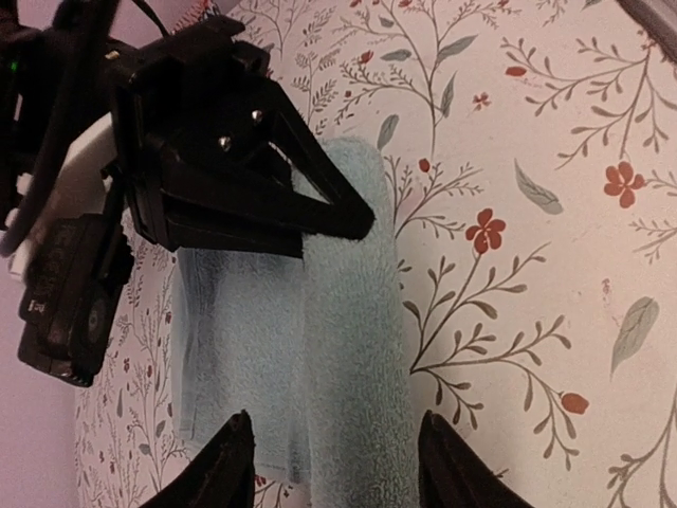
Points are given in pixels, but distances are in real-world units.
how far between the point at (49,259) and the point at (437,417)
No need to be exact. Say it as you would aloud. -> Twelve centimetres
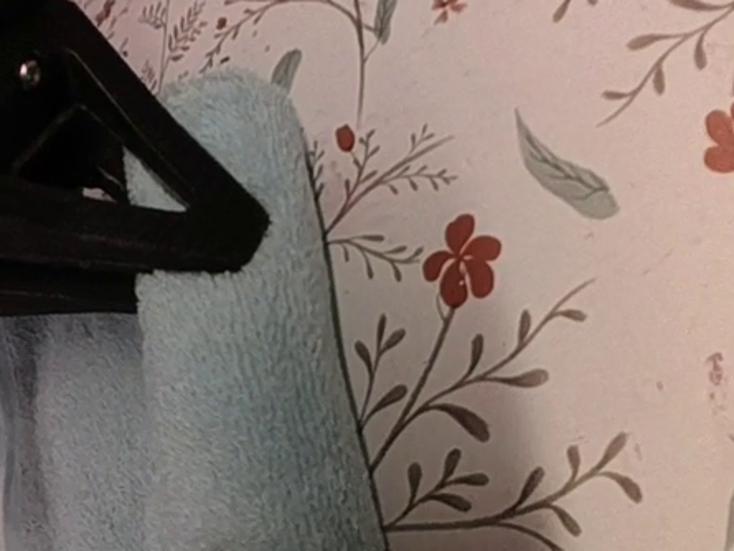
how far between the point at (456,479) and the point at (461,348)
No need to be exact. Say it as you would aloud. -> Three centimetres
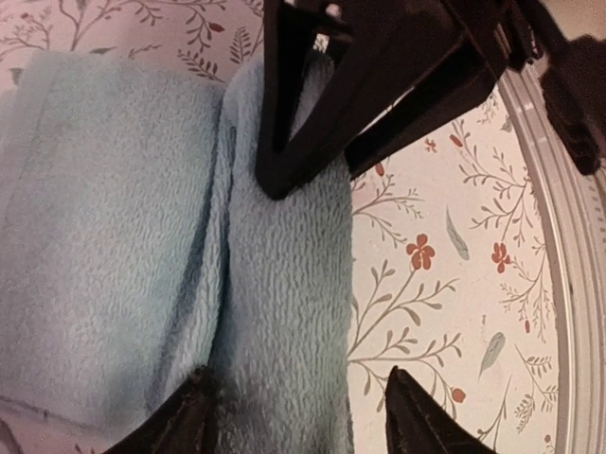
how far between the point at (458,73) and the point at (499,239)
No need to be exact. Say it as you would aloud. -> Thirteen centimetres
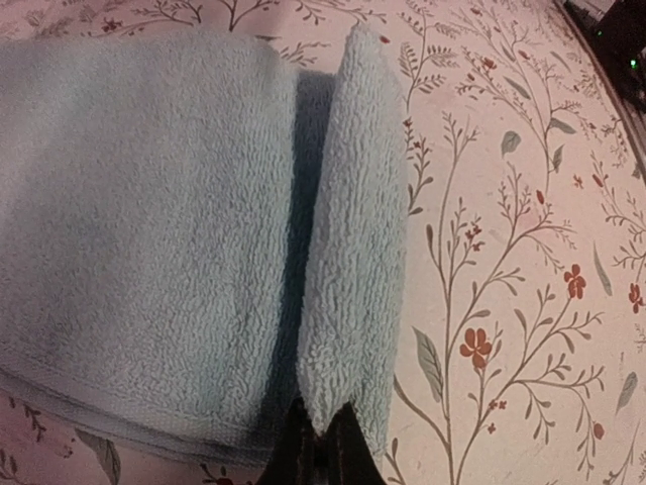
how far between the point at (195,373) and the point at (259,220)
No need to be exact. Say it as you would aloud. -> Five centimetres
